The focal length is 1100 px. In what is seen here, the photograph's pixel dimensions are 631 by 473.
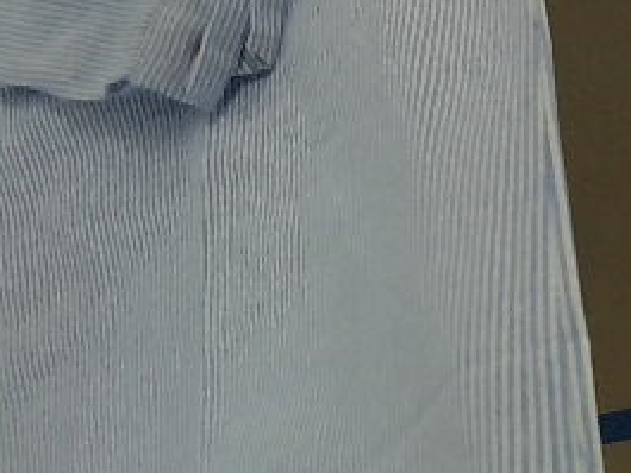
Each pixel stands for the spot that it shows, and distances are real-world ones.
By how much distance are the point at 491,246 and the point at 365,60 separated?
0.275ft

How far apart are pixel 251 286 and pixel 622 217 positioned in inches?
4.93

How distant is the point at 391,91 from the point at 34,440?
158mm

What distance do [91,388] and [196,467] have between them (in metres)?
0.05

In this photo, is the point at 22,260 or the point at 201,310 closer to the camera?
the point at 201,310

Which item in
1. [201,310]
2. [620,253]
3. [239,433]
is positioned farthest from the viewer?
[620,253]

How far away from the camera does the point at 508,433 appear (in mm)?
195

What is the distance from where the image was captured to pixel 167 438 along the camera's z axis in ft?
1.06

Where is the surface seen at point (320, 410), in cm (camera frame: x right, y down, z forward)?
(0.1, 4.4, 28.1)

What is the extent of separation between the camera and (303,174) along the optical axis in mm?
315

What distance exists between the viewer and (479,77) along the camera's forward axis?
25.8 cm

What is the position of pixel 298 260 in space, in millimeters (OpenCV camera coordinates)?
(-4, 7, 309)

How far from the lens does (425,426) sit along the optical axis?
23.4 cm

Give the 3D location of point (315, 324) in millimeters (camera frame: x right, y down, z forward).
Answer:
(0, 23, 296)

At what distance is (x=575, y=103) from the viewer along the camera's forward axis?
0.36m

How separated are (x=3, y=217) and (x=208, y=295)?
0.251 ft

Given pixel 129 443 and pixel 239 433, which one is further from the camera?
pixel 129 443

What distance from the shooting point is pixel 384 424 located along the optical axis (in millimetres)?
255

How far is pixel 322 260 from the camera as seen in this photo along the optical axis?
0.30 m

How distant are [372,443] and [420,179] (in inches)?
2.48

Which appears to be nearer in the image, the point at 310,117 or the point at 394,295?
the point at 394,295

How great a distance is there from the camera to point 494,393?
202mm

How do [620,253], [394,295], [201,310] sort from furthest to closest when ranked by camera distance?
[620,253] > [201,310] > [394,295]
